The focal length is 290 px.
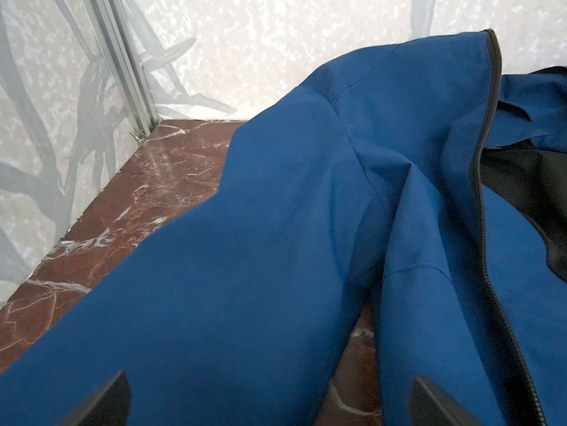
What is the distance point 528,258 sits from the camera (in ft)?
0.61

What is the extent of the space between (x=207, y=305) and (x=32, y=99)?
11.80 inches

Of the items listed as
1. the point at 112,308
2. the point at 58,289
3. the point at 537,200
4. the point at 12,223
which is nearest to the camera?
the point at 112,308

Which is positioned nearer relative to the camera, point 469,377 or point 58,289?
point 469,377

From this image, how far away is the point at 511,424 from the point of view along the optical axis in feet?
0.42

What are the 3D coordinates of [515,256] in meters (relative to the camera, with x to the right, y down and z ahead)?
(0.141, 0.025, 0.183)

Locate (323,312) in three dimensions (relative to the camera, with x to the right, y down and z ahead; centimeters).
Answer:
(2.2, 5.4, 16.5)

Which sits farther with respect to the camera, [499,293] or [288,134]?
[288,134]

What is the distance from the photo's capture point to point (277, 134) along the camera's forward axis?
0.26 metres

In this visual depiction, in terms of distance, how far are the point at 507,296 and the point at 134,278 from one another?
0.24 meters

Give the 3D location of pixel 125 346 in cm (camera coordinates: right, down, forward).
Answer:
(-10.1, 8.0, 17.6)

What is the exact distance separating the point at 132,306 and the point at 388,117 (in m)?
0.28

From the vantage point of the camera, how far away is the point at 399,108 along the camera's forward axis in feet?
0.99

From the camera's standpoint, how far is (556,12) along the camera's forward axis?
34.8 cm

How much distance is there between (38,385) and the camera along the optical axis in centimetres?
16.3

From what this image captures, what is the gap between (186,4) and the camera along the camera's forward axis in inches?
14.84

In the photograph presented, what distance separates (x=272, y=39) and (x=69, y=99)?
26.2 centimetres

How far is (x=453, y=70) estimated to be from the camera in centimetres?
30.5

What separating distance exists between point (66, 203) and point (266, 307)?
0.31 metres

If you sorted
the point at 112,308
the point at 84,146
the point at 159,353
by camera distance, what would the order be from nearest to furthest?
1. the point at 159,353
2. the point at 112,308
3. the point at 84,146

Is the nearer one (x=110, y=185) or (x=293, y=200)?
(x=293, y=200)

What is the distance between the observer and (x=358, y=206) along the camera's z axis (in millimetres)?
199

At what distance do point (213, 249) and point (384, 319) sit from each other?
0.12 m
